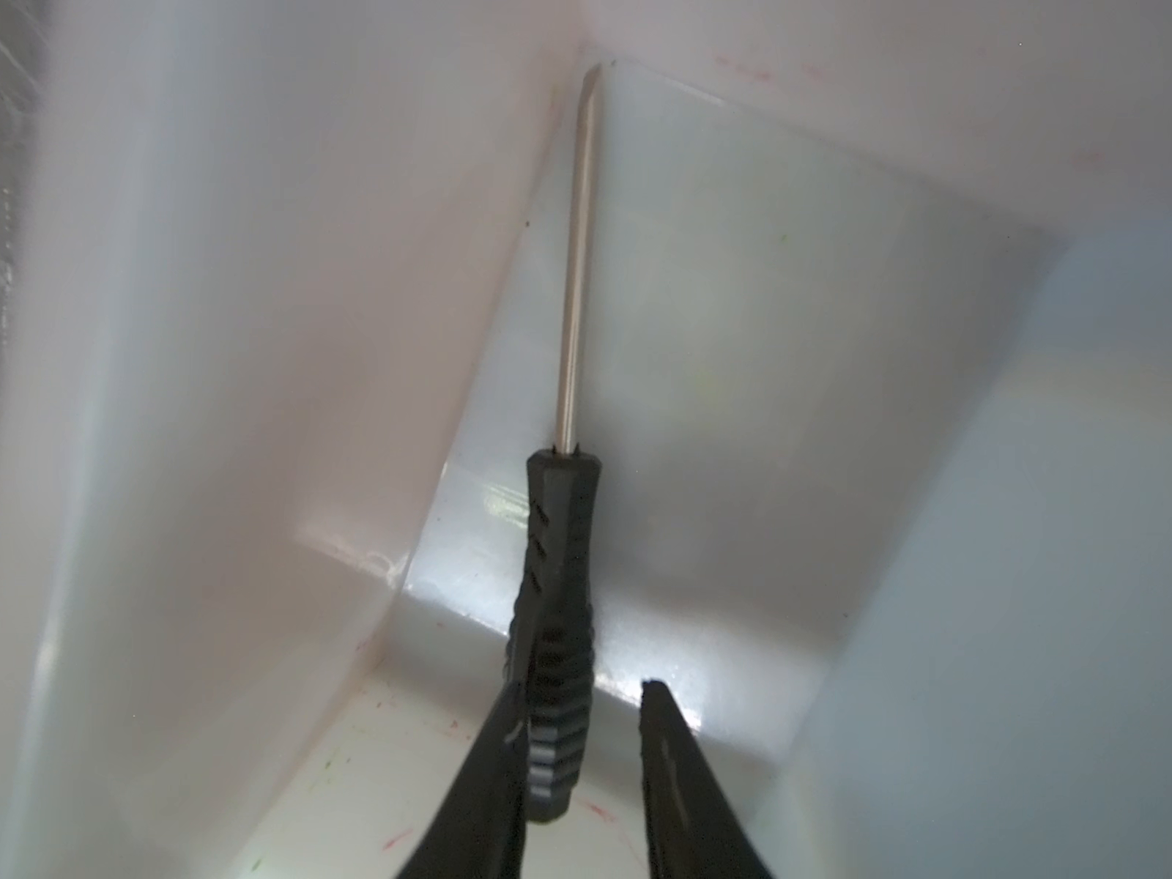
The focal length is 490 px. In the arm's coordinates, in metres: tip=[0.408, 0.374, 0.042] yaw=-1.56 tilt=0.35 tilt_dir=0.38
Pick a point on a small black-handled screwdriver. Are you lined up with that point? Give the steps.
Small black-handled screwdriver: at (549, 633)
Spot straight below the gripper: (597, 686)
Gap right in the picture ≈ -0.009 m
Gap up in the picture ≈ 0.012 m
Picture right, in the arm's axes = (cos(yaw), sin(yaw)) = (cos(-1.56), sin(-1.56)) = (0.011, -1.000)
Picture up, in the arm's axes = (-sin(yaw), cos(yaw)) = (1.000, 0.011)
Move = gap right × picture right + gap up × picture up = -0.009 × (0.011, -1.000) + 0.012 × (1.000, 0.011) = (0.012, 0.009) m
New position = tip + move = (0.408, 0.374) + (0.012, 0.009) = (0.420, 0.383) m
Length of the move = √(0.012² + 0.009²) = 0.015 m
Lined up (within 0.02 m)? 0.015 < 0.02, so yes
